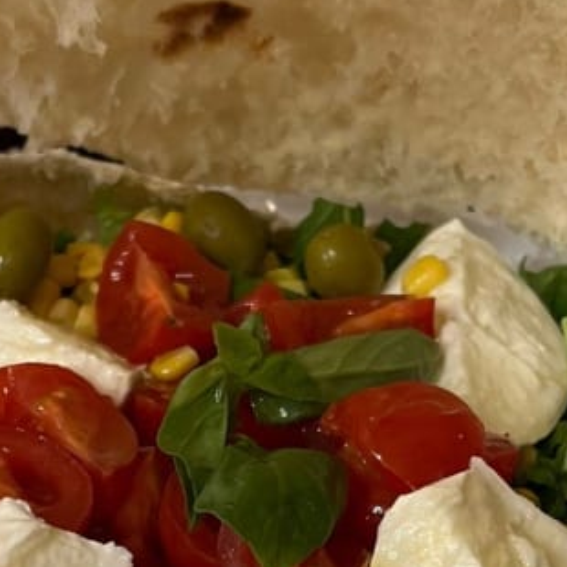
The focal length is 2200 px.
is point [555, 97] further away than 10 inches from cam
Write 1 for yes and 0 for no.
1
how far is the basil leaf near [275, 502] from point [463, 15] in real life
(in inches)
That's roughly 6.4 inches.
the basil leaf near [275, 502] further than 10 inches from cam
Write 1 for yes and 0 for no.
1
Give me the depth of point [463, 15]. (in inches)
It's 22.8 inches away.
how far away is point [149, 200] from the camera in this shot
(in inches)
It's roughly 25.7 inches from the lens.
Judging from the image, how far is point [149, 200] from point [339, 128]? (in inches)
Around 2.4 inches.
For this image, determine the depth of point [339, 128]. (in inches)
Estimated at 25.2 inches.
